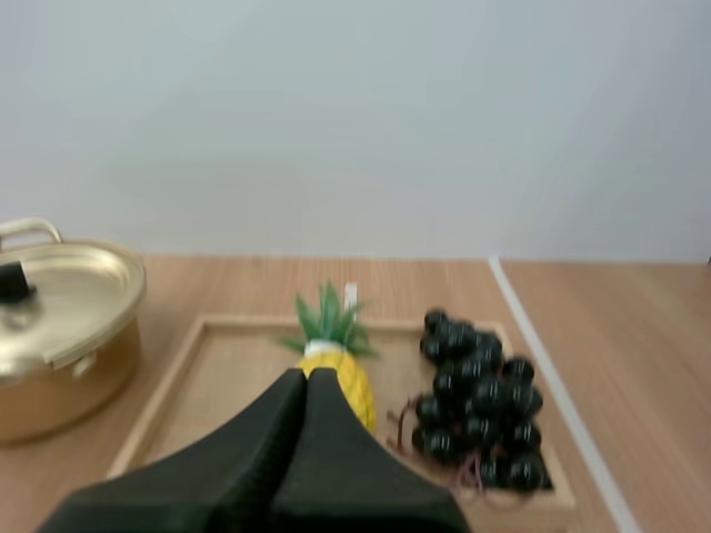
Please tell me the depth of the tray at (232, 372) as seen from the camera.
around 33.4 centimetres
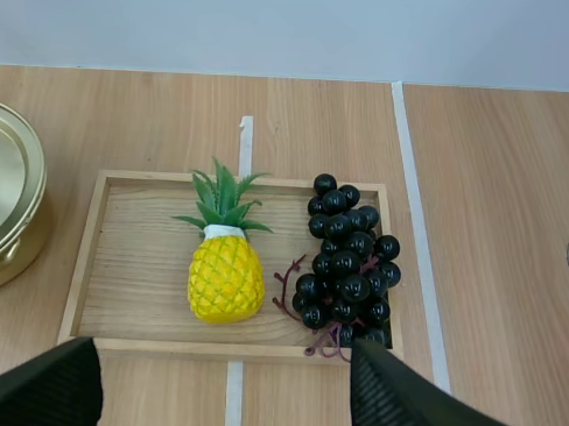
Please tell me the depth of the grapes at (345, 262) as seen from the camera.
around 33.0 centimetres
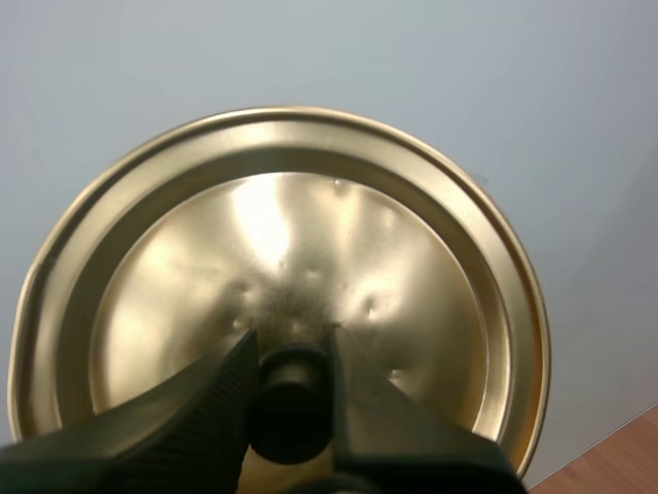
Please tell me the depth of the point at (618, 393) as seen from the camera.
around 53.4 centimetres
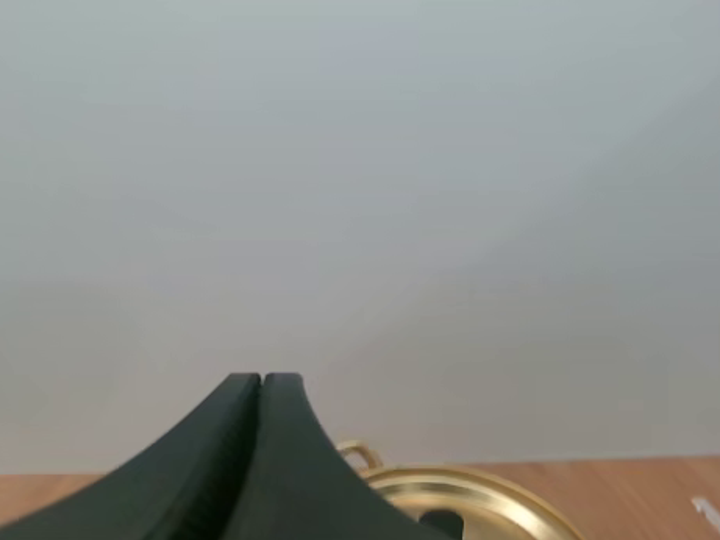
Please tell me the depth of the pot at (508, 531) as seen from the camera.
around 35.9 centimetres
